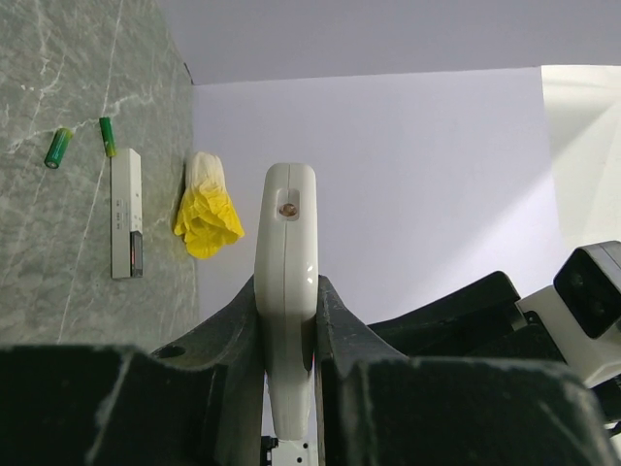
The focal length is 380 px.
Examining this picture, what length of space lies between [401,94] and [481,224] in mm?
374

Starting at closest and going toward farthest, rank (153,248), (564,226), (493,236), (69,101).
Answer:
(69,101) < (153,248) < (493,236) < (564,226)

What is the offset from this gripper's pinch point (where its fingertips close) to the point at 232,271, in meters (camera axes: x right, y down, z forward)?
(-0.163, 0.061, 0.689)

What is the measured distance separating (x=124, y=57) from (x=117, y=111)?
0.297 ft

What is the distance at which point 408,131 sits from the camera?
92.5 cm

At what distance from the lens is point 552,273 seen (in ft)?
2.956

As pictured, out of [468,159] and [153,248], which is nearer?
[153,248]

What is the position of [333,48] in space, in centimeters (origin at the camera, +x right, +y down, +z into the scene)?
(5.4, -41.9, 84.4)

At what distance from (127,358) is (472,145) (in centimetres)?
101.5

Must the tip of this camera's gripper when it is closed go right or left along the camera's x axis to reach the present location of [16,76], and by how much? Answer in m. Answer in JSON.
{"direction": "left", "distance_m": 0.223}

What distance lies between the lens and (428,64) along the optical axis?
3.047ft

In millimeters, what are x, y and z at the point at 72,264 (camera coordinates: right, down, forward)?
(-219, 27, 347)

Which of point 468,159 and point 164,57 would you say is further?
point 468,159

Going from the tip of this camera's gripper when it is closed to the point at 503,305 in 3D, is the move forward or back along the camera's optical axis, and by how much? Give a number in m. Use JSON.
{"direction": "forward", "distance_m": 0.087}

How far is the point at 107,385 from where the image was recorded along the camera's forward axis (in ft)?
0.105

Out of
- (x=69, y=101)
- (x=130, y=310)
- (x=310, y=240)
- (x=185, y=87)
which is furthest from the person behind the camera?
(x=185, y=87)

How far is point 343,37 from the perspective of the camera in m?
0.813

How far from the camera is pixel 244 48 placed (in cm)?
82.3

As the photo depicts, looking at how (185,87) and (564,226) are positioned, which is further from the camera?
(564,226)

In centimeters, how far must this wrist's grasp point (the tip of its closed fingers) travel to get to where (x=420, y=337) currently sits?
12.4

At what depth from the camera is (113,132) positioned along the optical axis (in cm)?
45.4

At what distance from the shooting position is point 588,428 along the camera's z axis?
3.1 centimetres

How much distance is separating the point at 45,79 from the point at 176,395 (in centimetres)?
38.8

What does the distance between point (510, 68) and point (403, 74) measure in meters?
0.287

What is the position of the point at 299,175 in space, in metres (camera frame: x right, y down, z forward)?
(-0.003, -0.019, 0.117)

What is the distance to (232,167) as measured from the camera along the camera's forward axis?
884mm

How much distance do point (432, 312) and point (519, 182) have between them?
0.832m
